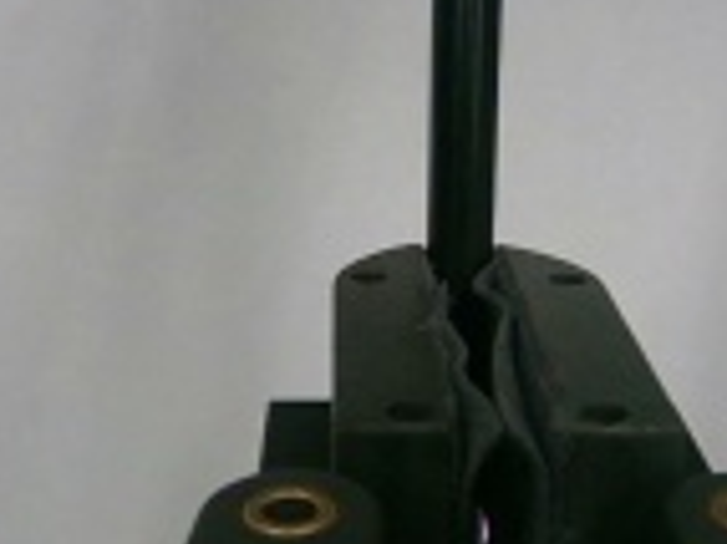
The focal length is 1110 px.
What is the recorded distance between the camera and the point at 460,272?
0.122m

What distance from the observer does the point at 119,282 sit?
19.9 cm

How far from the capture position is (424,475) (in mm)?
85

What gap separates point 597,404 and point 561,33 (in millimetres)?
157

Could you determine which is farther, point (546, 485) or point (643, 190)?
point (643, 190)

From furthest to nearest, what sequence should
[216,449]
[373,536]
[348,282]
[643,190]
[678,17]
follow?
[678,17], [643,190], [216,449], [348,282], [373,536]

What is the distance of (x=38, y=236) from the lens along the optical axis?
0.668ft

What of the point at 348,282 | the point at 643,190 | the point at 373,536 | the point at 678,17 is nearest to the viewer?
the point at 373,536

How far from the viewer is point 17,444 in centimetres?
18.2

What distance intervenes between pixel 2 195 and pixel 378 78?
0.075 metres

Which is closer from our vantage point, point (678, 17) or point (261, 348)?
point (261, 348)

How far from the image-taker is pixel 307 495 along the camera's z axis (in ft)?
0.258

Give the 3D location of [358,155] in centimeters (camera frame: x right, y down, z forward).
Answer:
(-0.1, -2.2, 21.3)

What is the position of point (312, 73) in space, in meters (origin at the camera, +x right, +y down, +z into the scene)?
(-0.010, -0.039, 0.224)

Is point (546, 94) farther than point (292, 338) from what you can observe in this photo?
Yes

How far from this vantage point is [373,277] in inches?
4.68

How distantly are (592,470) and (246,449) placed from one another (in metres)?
0.107

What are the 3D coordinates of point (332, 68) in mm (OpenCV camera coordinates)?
(-6, -40, 224)

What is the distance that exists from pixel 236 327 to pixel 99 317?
24 millimetres

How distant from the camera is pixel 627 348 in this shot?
0.097 metres

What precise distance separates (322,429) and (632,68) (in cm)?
14.8

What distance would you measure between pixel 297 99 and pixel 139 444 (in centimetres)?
7.7

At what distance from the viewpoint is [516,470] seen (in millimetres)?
90
